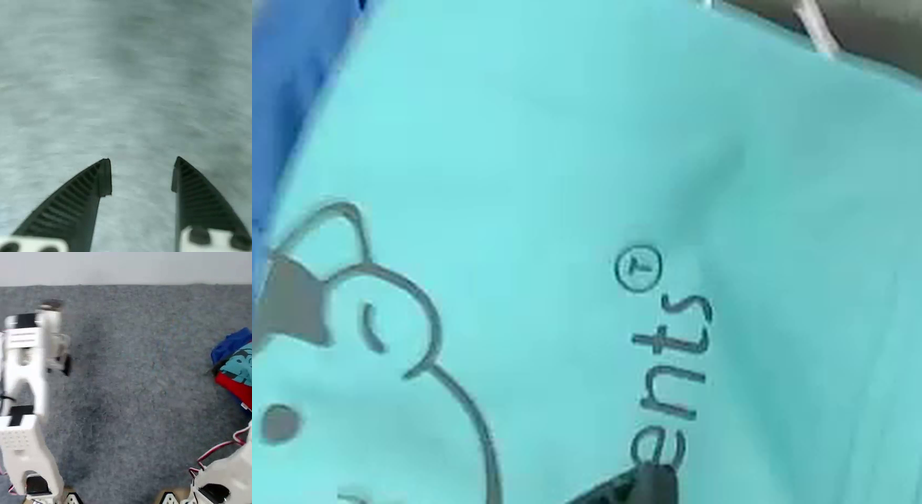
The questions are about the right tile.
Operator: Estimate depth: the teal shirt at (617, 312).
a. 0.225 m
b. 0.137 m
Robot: a. 0.225 m
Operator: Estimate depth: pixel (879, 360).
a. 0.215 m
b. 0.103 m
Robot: a. 0.215 m
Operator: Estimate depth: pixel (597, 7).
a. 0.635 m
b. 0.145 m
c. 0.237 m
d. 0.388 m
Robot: c. 0.237 m
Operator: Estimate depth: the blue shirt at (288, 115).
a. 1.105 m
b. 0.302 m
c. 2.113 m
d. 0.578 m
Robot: b. 0.302 m
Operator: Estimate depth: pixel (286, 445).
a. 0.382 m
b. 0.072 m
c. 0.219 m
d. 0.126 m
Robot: c. 0.219 m
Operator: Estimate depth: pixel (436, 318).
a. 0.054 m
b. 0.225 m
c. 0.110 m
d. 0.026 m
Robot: b. 0.225 m
